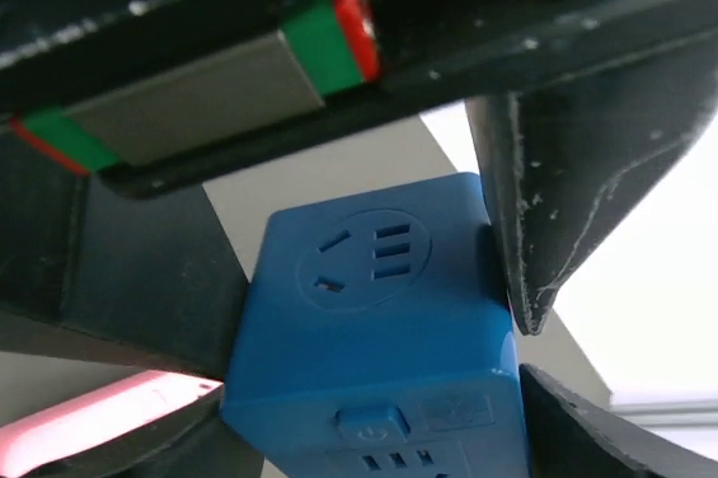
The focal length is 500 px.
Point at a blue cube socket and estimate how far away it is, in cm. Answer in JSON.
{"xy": [374, 380], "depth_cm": 8.9}
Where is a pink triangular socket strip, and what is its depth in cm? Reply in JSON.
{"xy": [83, 422], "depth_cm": 23.7}
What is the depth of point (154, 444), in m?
0.085
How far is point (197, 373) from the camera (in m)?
0.102
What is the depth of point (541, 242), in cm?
6.8
